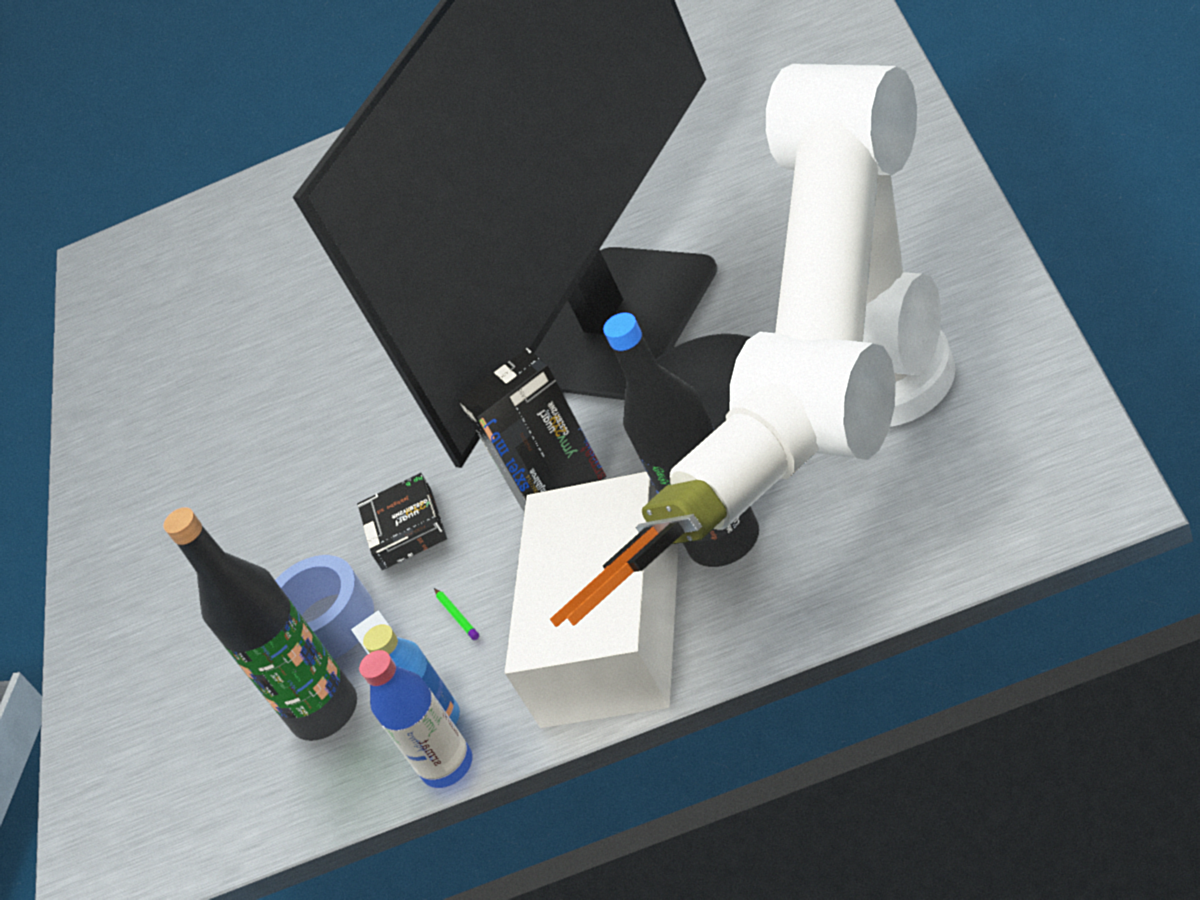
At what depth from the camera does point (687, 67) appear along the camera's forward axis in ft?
7.695

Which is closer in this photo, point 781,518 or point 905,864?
point 905,864

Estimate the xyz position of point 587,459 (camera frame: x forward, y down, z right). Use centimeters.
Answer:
(211.6, 1.0, -1.3)

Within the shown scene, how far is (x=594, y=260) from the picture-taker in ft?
7.391

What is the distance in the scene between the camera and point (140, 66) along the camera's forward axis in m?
4.666

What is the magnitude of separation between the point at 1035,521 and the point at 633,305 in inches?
23.09

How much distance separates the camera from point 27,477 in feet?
12.360

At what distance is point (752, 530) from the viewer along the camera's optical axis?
6.557 ft

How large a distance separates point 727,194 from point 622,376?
0.983 feet

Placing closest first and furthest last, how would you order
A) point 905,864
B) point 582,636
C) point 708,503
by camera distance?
1. point 905,864
2. point 708,503
3. point 582,636

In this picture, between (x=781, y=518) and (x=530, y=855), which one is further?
(x=530, y=855)

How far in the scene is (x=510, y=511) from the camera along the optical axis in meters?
2.160

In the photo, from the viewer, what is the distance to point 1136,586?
2.730 m

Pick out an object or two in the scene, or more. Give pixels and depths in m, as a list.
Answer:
- box (530, 429): 2.055 m

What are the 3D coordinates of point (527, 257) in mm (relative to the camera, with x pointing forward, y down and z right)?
(2131, -200, -75)

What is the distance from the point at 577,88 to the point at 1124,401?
3.775 ft

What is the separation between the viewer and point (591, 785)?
9.282 feet

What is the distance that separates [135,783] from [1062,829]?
0.999 m
